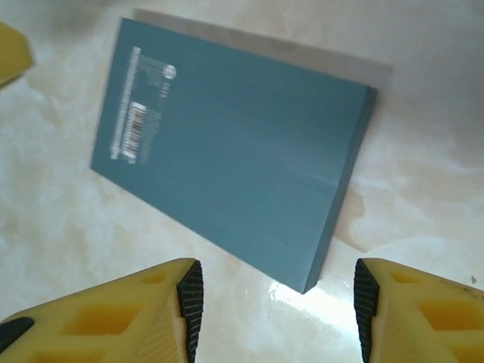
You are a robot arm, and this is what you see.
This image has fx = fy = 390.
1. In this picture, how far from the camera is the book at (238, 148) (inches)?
About 6.9 inches.
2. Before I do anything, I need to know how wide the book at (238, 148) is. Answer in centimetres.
About 9.0 centimetres.
